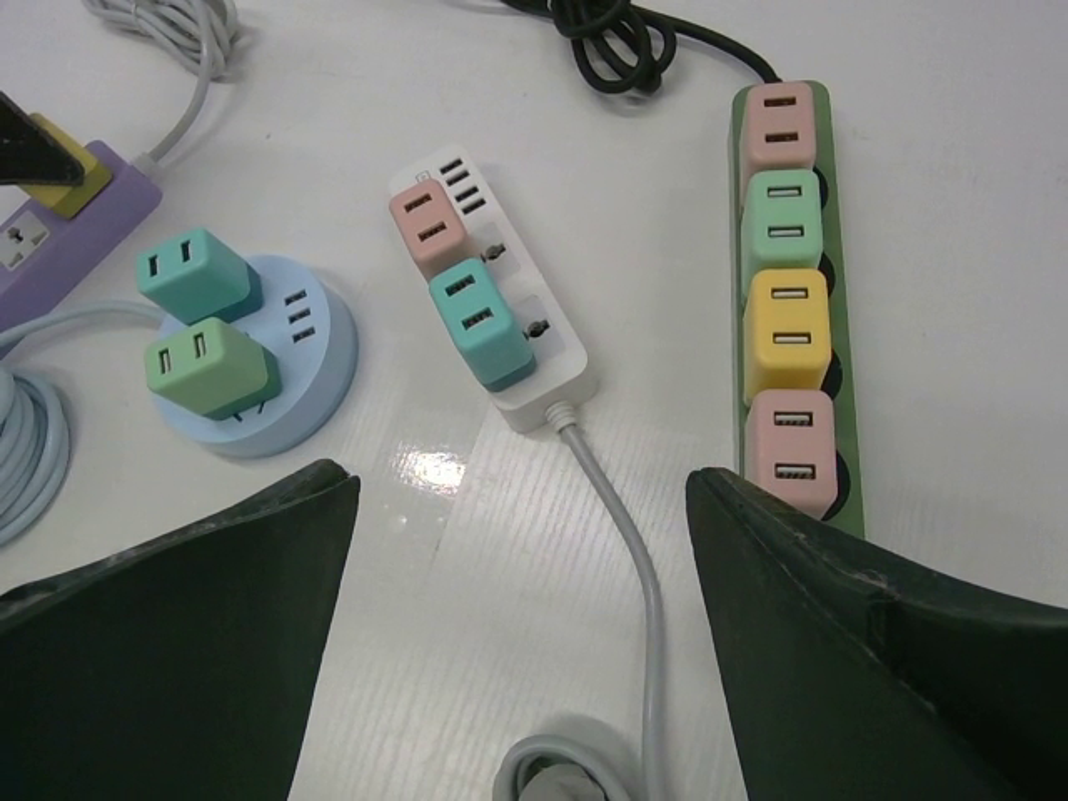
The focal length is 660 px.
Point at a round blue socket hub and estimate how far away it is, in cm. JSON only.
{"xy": [302, 324], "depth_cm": 33.5}
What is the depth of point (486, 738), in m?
0.275
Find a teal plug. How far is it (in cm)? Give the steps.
Pixel: (491, 342)
Endpoints: (450, 269), (514, 383)
Span in pixels = sqrt((514 - 450)^2 + (383 - 269)^2) = 131 px
Physical span ≈ 5.6 cm
Depth = focal length * physical span / span in pixels = 660 * 5.6 / 131 = 28.2 cm
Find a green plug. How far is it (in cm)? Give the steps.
Pixel: (209, 367)
Endpoints: (157, 394), (264, 347)
Span in pixels = sqrt((264 - 157)^2 + (394 - 347)^2) = 117 px
Physical span ≈ 5.0 cm
Depth = focal length * physical span / span in pixels = 660 * 5.0 / 117 = 28.2 cm
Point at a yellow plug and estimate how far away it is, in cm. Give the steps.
Pixel: (788, 309)
Endpoints: (787, 269), (787, 387)
Span in pixels = 387 - 269 = 118 px
Physical span ≈ 4.3 cm
Depth = focal length * physical span / span in pixels = 660 * 4.3 / 118 = 24.1 cm
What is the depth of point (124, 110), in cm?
47.5
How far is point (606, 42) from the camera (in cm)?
36.5
